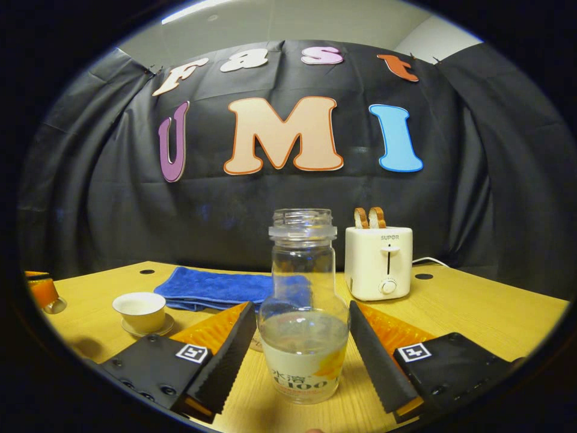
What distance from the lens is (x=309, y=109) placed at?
53.3 cm

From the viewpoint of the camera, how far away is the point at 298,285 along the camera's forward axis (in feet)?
0.316

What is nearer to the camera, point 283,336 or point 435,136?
point 283,336

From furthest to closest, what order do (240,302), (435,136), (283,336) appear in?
(435,136), (240,302), (283,336)

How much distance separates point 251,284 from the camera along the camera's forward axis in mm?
392

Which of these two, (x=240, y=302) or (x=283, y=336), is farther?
(x=240, y=302)

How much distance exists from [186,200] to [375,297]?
0.640m

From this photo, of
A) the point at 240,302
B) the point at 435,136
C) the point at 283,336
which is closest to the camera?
the point at 283,336

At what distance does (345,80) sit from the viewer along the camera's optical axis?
1.753 feet

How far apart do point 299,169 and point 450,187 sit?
0.525m

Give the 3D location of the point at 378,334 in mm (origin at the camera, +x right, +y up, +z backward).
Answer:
(52, -80, -83)

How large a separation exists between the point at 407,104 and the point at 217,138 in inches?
27.95

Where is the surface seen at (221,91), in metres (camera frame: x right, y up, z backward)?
(-0.284, 0.568, -0.581)

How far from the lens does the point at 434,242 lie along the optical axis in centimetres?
49.9

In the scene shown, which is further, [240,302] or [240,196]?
[240,196]

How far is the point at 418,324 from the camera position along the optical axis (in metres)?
0.203

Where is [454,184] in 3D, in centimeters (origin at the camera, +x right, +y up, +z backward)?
(57.1, 13.2, -47.2)

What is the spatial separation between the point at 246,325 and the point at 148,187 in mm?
736

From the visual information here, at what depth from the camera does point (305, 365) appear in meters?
0.087

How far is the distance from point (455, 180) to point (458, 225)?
7.33 inches

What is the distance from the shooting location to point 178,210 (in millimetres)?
601

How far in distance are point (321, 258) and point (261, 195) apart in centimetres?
47.9

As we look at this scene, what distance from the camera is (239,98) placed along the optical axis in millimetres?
566
